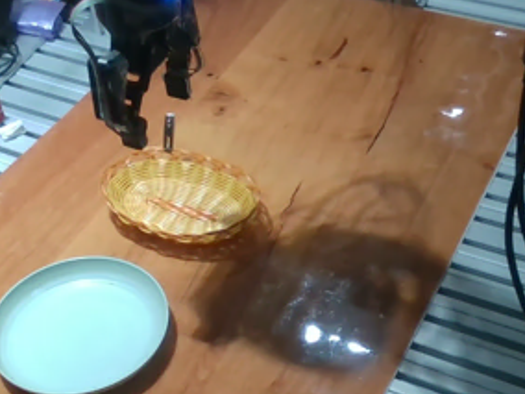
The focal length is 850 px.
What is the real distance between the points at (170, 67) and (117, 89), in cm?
12.0
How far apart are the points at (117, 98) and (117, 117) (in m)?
0.017
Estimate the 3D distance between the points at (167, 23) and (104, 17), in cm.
5.3
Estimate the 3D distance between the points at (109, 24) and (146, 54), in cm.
4.3
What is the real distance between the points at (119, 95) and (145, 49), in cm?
5.1
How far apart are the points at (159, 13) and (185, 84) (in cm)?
13.0
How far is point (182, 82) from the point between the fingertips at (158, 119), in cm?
4.6
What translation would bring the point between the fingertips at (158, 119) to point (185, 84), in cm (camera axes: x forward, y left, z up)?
0.9, -2.6, 3.7
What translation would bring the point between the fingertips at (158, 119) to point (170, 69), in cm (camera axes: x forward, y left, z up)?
0.4, -1.2, 5.0
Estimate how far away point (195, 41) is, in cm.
82.5
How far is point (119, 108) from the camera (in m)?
0.741
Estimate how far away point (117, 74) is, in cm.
72.2
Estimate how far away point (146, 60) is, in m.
0.749
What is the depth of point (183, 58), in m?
0.815
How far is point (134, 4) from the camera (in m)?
0.700
